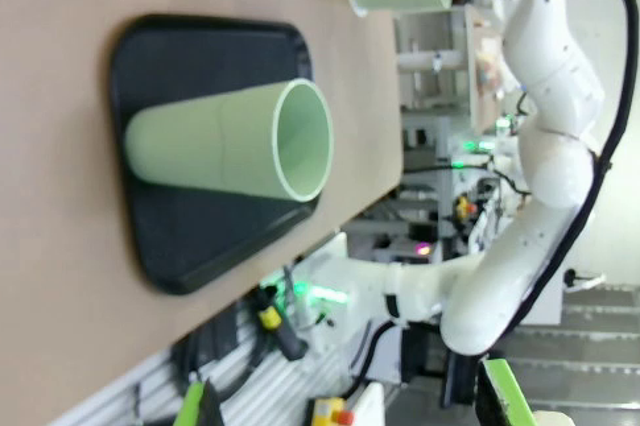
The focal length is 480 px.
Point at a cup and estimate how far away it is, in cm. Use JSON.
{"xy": [257, 140], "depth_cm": 30.8}
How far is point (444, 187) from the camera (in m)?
2.19
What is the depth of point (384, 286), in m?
0.91
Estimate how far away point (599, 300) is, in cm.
451.4
